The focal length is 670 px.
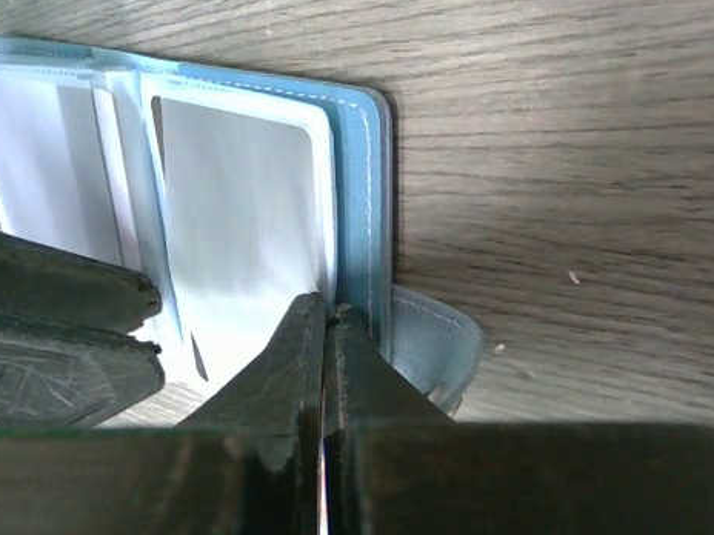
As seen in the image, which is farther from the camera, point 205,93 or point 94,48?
point 94,48

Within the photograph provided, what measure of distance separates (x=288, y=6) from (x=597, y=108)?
65 millimetres

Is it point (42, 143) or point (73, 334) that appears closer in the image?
point (73, 334)

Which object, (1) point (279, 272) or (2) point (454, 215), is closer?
(2) point (454, 215)

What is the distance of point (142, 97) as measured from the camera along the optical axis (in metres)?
0.165

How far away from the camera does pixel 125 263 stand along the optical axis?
197 millimetres

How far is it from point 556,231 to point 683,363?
2.9cm

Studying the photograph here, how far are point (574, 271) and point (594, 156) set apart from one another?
2.1cm

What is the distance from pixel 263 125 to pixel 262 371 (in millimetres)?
61

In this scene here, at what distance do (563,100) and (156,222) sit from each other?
0.117 meters

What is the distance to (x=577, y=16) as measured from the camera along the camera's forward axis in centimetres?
9.7

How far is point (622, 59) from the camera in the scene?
96mm

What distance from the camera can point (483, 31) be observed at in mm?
107

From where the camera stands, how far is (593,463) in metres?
0.034

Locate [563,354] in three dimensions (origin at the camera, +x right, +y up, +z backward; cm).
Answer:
(3.7, -1.6, -12.2)

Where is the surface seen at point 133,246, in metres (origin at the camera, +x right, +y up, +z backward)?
(-0.065, 0.006, -0.191)

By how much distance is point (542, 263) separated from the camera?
0.117 metres

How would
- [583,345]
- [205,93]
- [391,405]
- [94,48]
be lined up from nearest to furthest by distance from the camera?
[391,405] → [583,345] → [205,93] → [94,48]

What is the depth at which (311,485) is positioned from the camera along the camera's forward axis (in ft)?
0.227

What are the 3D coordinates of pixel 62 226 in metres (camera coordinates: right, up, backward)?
(-0.093, 0.013, -0.208)

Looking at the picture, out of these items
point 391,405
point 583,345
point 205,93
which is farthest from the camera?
point 205,93

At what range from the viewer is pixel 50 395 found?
0.150 metres

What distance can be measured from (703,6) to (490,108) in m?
0.035
